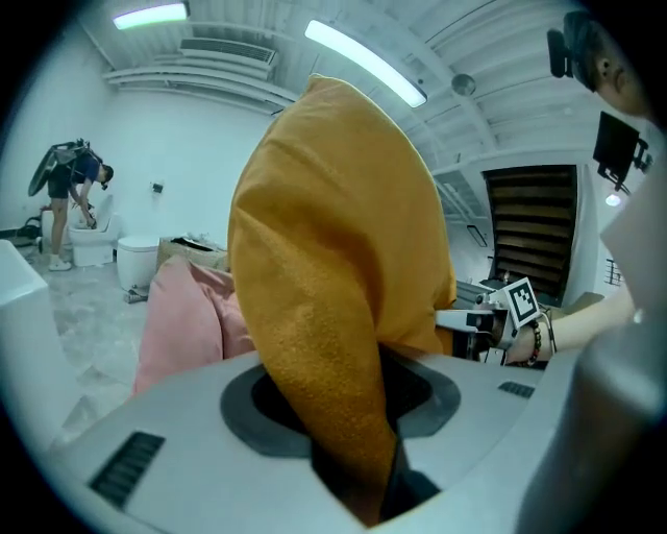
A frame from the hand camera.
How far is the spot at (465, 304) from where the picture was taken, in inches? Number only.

52.9

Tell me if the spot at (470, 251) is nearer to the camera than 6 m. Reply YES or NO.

YES

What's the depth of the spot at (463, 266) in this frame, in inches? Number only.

136.5

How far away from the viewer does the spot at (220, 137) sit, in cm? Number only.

140.9

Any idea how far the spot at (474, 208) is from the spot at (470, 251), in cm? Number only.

158.8

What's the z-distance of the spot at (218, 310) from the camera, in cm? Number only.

24.2

